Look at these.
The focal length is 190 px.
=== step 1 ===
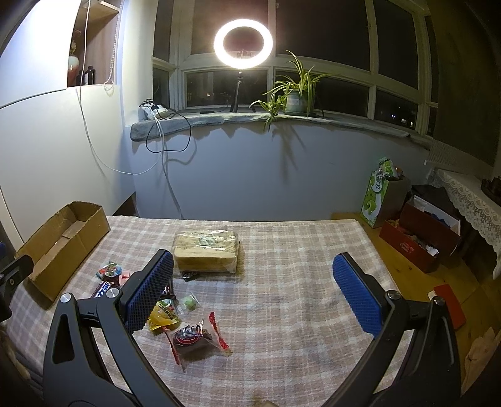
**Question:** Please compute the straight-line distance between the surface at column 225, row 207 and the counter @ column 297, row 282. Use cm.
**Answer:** 62.0

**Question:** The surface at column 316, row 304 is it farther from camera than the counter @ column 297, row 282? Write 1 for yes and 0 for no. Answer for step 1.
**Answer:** 0

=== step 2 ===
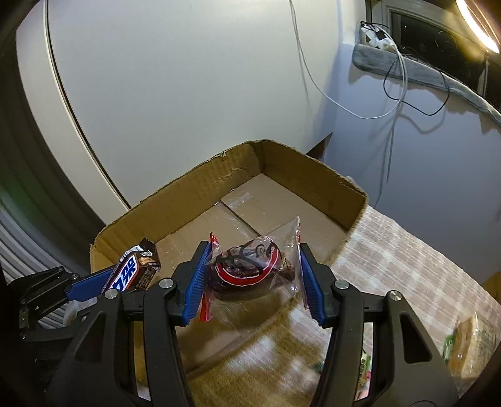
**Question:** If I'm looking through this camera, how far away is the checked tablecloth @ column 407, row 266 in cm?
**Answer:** 16.0

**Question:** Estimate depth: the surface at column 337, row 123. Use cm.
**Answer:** 58.0

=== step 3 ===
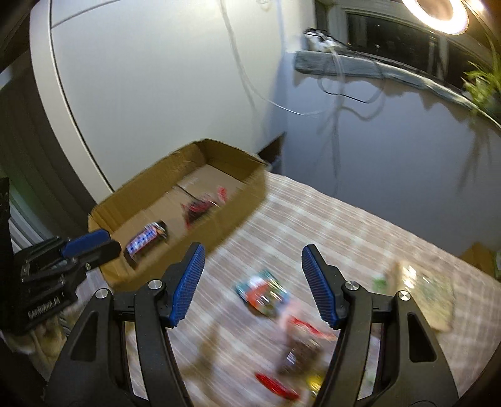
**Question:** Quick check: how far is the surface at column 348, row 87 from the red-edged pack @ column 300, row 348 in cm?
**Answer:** 63.5

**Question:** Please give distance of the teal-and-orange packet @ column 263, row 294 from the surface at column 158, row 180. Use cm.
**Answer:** 26.0

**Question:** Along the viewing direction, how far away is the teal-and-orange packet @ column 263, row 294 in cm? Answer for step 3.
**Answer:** 18.2

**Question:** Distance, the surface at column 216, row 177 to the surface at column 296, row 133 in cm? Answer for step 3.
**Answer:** 48.4

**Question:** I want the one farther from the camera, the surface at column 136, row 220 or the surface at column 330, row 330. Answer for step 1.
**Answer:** surface at column 136, row 220

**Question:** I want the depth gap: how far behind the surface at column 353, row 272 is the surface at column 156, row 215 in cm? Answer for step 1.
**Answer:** 81.3

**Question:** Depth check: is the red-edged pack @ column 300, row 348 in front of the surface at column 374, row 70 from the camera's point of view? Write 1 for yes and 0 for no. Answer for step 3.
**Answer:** 1

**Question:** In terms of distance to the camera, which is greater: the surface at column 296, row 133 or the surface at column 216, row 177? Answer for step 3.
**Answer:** surface at column 296, row 133

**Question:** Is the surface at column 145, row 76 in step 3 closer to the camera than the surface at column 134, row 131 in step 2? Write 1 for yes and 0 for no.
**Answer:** 0

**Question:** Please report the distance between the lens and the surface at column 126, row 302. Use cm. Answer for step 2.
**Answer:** 6.2

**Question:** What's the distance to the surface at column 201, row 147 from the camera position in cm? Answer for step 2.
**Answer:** 27.3

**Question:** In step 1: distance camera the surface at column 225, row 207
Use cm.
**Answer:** 86.4

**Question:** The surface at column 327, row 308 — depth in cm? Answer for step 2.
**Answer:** 6.3

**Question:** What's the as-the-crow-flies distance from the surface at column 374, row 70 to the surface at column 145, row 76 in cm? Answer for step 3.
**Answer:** 56.9

